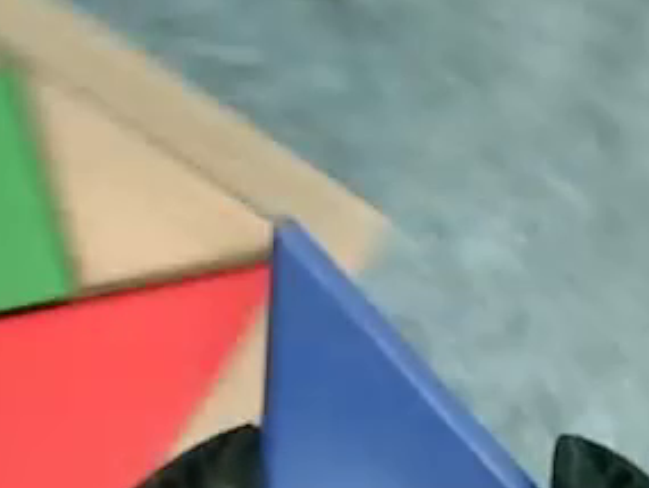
How much extra depth does the surface at (527, 391) have over the dark-blue wooden triangle at pixel (344, 432)?
2.4 in

The dark-blue wooden triangle at pixel (344, 432) from the surface at (527, 391), distance?
2.7 in

Estimate the distance from the camera to the surface at (48, 80).
6.3 in

The surface at (584, 3) is how far from the surface at (574, 192)?
1.2 in

What's the range from the camera to the surface at (26, 163)?
6.3 in

I want to know how far the surface at (574, 192) is from the camera.
6.8 in

The surface at (442, 448) to the surface at (570, 78), how far?
3.2 in

From this vantage point, how far off is the surface at (570, 78)?
6.8 in

